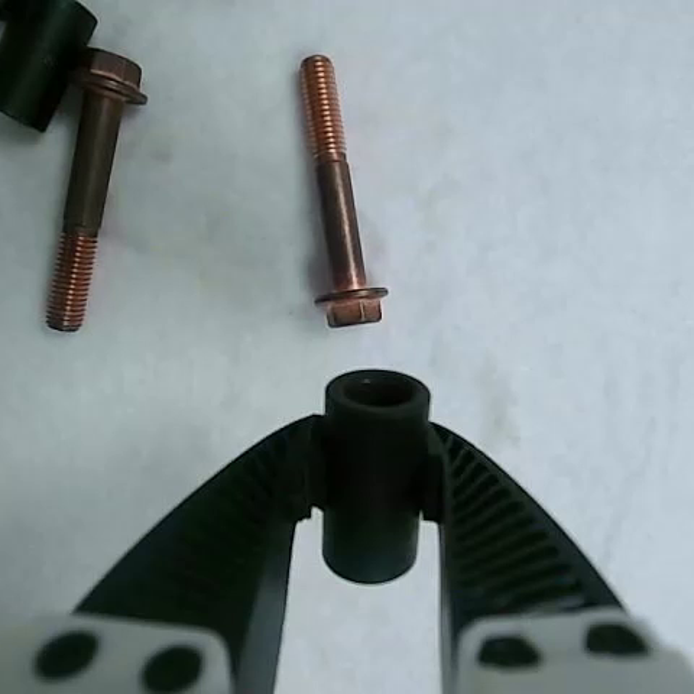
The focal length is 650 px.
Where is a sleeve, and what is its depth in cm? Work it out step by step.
Location: (375, 506)
Edges: (380, 370), (380, 583)
Span in the image = 583 - 370 = 213 px
Physical span ≈ 4.5 cm
Depth = focal length * physical span / span in the image = 650 * 4.5 / 213 = 13.7 cm
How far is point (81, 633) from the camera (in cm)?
7.4
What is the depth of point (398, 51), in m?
0.187
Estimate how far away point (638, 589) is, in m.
0.206
